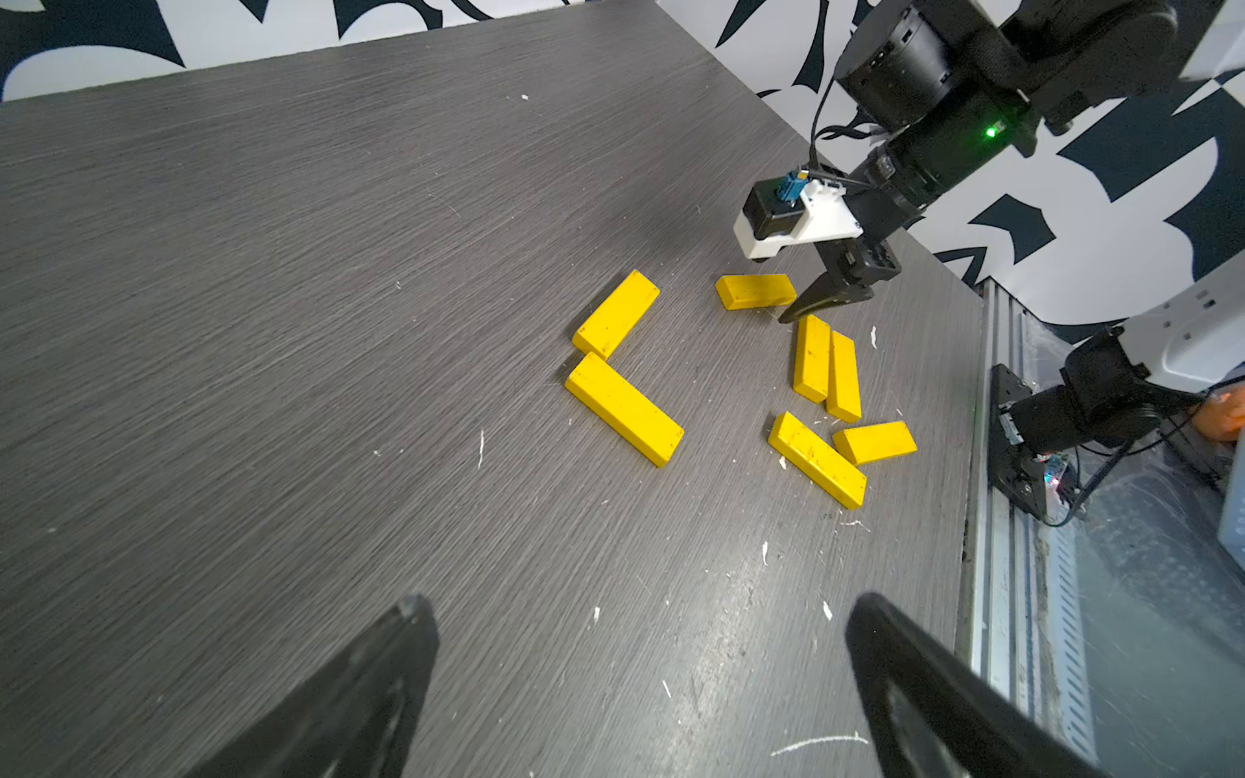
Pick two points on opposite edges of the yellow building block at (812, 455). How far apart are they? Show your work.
True size ≈ 9.4 cm
Edges: (775, 424), (864, 498)
Size in the image = sqrt((864 - 775)^2 + (498 - 424)^2) = 116 px
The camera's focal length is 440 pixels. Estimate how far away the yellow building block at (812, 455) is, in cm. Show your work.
Depth = focal length * true size / size in the image = 440 * 9.4 / 116 = 35.7 cm
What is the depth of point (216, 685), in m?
0.183
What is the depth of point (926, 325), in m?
0.564
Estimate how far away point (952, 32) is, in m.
0.250
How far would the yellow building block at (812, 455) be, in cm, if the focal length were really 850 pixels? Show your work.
Depth = focal length * true size / size in the image = 850 * 9.4 / 116 = 68.9 cm
